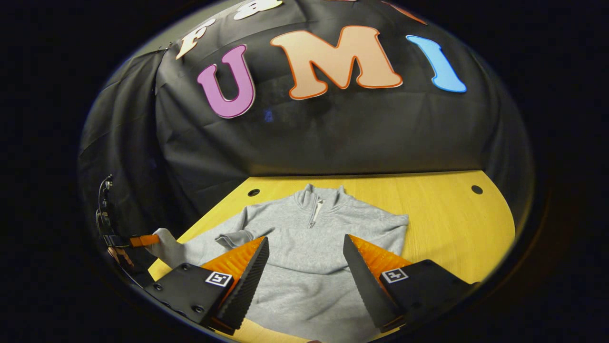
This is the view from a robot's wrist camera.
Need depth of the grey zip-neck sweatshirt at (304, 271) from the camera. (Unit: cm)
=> 24.0 cm
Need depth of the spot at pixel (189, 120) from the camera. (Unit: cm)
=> 56.3 cm
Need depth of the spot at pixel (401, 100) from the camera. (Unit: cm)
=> 36.0 cm
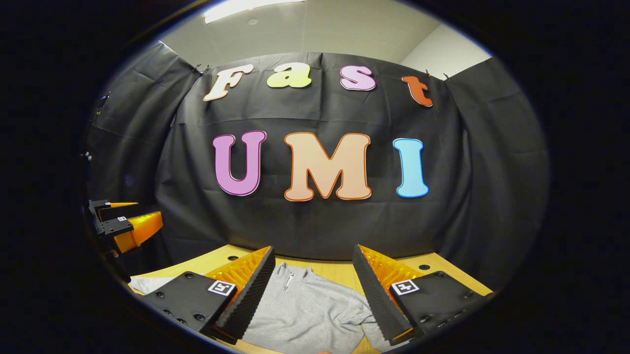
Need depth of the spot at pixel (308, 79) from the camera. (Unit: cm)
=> 72.0 cm
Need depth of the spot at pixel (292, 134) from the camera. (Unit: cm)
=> 68.4 cm
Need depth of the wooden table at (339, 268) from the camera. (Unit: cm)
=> 59.5 cm
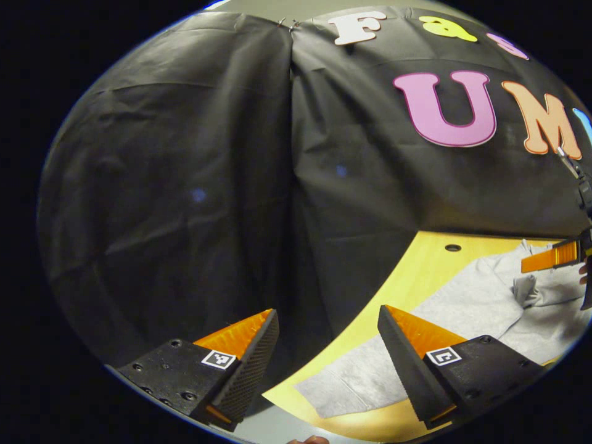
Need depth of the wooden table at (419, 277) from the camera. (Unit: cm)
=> 38.1 cm
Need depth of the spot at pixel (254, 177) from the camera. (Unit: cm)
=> 50.3 cm
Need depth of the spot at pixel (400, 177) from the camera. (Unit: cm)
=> 56.8 cm
